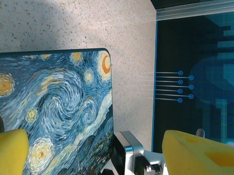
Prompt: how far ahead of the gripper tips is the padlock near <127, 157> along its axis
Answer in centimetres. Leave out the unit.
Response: 6.4

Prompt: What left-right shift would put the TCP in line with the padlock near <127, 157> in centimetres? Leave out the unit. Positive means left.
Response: -3.5

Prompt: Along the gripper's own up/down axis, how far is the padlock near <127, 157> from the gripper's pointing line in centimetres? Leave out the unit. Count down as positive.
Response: 9.6

